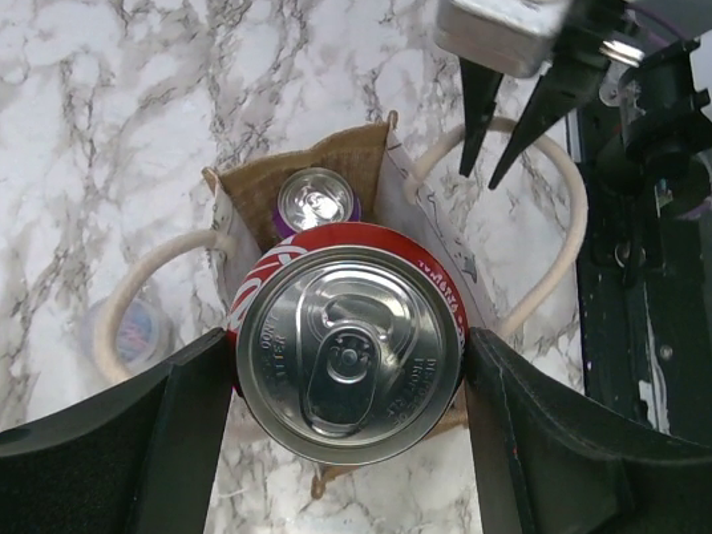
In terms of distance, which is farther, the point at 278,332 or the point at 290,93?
the point at 290,93

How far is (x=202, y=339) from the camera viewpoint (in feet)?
0.444

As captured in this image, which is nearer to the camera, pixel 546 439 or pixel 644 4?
pixel 546 439

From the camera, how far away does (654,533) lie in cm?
5.3

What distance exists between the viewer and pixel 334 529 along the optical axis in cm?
41.5

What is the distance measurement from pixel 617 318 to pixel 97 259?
1.583 feet

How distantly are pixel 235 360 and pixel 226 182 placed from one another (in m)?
0.224

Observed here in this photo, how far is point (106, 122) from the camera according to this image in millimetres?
516

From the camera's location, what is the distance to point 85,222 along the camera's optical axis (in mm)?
485

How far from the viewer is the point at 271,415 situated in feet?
0.422

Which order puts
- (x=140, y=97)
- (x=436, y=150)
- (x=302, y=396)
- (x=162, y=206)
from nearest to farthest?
(x=302, y=396) < (x=436, y=150) < (x=162, y=206) < (x=140, y=97)

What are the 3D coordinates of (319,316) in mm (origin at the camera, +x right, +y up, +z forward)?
(-9, -12, 130)

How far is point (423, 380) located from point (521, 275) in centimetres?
38.7

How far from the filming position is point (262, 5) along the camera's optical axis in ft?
1.862

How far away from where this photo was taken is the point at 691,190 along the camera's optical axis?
51.9 cm

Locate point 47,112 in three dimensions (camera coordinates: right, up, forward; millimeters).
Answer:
(-301, 151, 517)

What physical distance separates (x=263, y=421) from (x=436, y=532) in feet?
1.153

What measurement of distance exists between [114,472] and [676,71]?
1.491 ft

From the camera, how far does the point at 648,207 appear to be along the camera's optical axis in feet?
1.659

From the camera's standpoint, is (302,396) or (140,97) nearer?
(302,396)

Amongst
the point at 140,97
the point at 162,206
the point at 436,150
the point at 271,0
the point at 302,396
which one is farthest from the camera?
the point at 271,0

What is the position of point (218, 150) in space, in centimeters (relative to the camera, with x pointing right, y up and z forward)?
(-13.3, 11.3, 51.3)

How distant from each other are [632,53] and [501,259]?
281 millimetres
